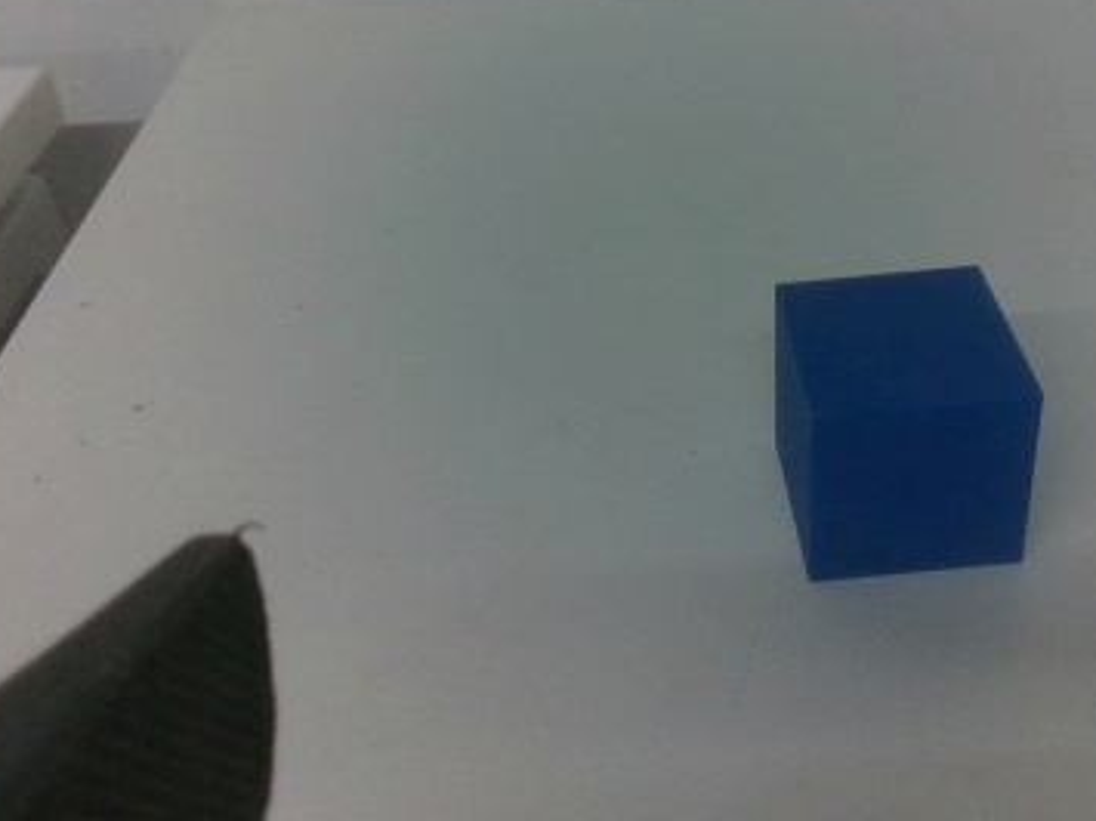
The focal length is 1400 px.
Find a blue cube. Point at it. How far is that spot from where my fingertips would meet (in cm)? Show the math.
Where the fingertips would meet: at (693, 630), depth ≈ 11.9 cm
Blue cube: at (906, 421), depth ≈ 29.0 cm
Forward = object depth - fingertip depth = 29.0 - 11.9 = 17.1 cm
Right of the fingertips ≈ 5.0 cm
Down from the fingertips ≈ 0.1 cm
Straight-line distance = sqrt(forward^2 + right^2 + down^2) = sqrt(17.1^2 + 5.0^2 + 0.1^2) = 17.8 cm
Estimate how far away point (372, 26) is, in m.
0.596
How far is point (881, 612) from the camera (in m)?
0.313
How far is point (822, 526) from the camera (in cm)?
30.8
